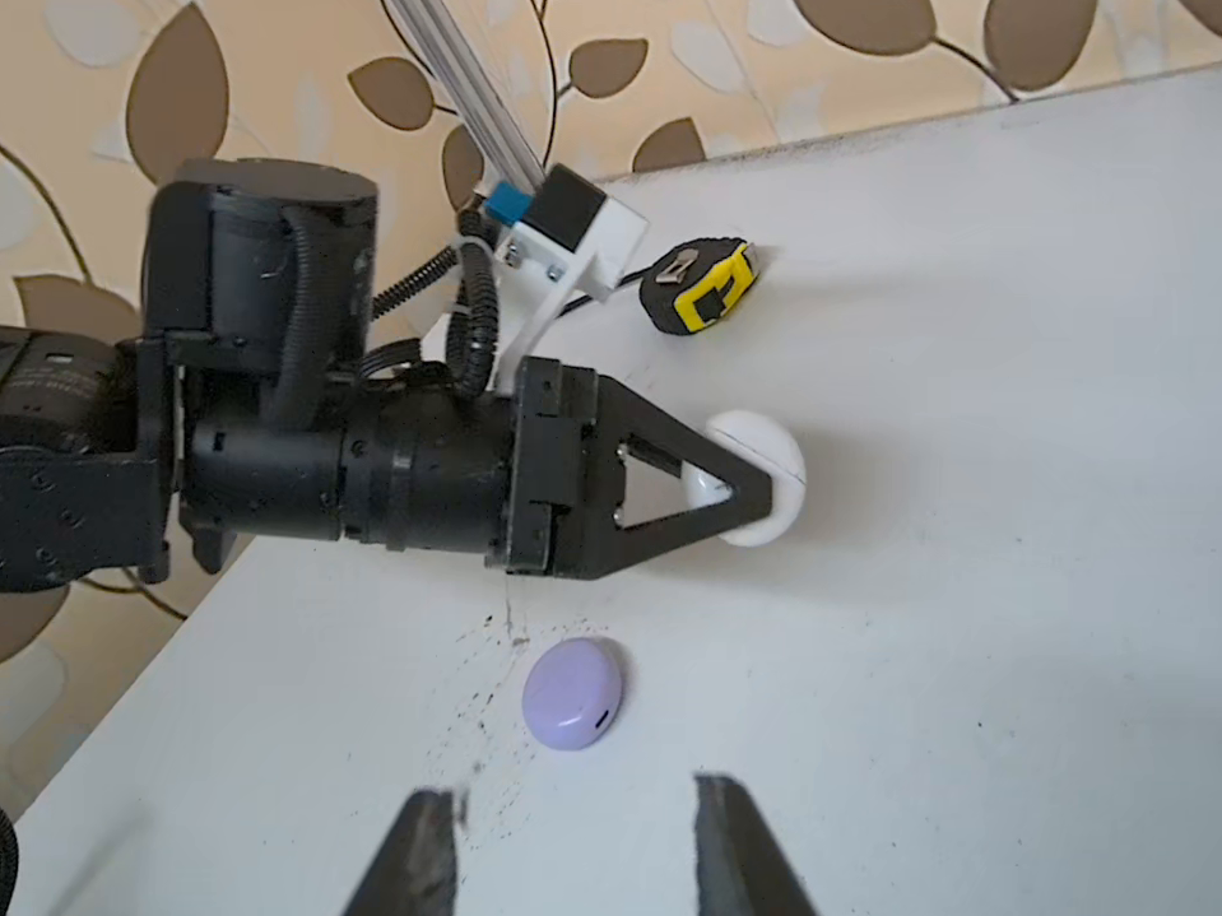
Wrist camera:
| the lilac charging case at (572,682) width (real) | 49 mm |
